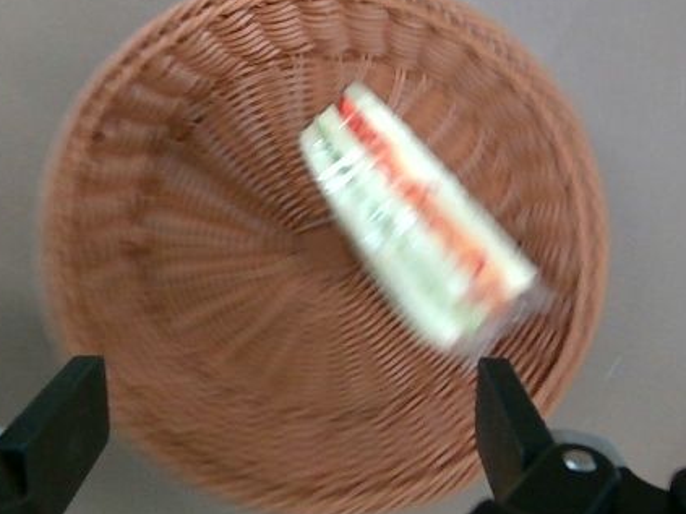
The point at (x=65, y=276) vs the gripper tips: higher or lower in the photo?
In the photo, the point at (x=65, y=276) appears higher than the gripper tips.

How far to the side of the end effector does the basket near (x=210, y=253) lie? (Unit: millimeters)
Just about 65 millimeters left.

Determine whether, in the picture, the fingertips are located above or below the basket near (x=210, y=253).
In the picture, the fingertips are below the basket near (x=210, y=253).

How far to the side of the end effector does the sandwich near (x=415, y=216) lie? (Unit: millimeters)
Just about 44 millimeters right.

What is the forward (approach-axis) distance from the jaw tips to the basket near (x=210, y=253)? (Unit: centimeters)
Close to 20.3 centimeters.

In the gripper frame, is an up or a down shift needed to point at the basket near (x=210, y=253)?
Shift down.

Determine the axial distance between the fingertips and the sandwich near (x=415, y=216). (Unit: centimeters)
Still 10.9 centimeters.

